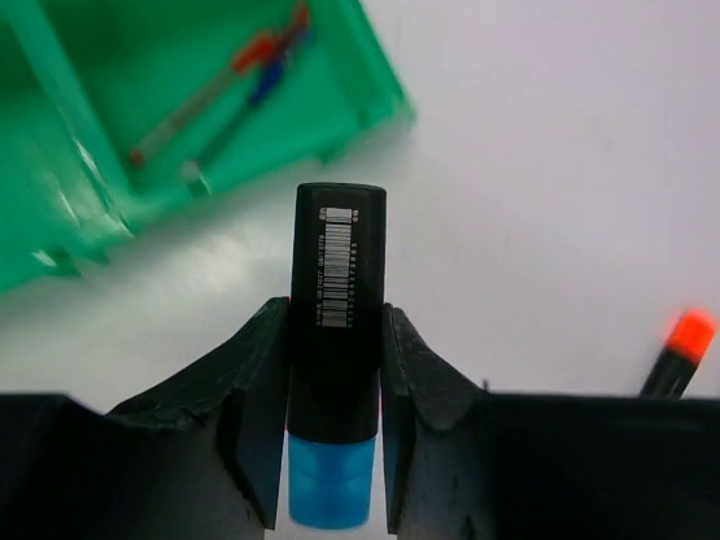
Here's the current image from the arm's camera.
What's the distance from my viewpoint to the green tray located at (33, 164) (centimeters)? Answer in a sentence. The green tray located at (33, 164) appears at a camera distance of 27cm.
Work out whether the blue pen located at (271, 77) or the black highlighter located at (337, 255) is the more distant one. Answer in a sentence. Of the blue pen located at (271, 77) and the black highlighter located at (337, 255), the one sitting further away is the blue pen.
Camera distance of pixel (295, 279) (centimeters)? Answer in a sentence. From the lens, pixel (295, 279) is about 14cm away.
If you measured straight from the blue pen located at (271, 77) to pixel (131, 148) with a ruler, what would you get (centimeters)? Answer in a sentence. Measured in 3D, the distance from the blue pen located at (271, 77) to pixel (131, 148) is 9cm.
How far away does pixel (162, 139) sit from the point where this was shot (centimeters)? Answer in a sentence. The range from the camera to pixel (162, 139) is 29cm.
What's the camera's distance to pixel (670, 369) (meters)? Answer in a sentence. The estimated depth of pixel (670, 369) from the camera is 0.36m.
